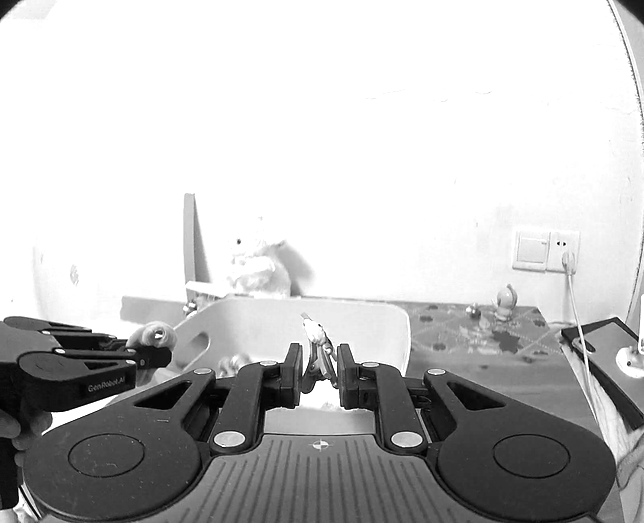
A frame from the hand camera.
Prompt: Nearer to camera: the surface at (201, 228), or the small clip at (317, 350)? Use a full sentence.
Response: The nearer to the camera, of the surface at (201, 228) and the small clip at (317, 350), is the small clip at (317, 350).

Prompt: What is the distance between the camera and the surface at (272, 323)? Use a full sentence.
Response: The camera sees the surface at (272, 323) at a depth of 18.3 in.

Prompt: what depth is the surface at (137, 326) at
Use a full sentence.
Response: From where the picture was taken, the surface at (137, 326) is about 34.7 in away.

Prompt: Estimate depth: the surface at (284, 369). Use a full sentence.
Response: From the viewpoint of this photo, the surface at (284, 369) is 4.0 in away.

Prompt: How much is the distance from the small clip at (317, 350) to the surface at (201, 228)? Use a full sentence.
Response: The distance of the small clip at (317, 350) from the surface at (201, 228) is about 29.9 in.

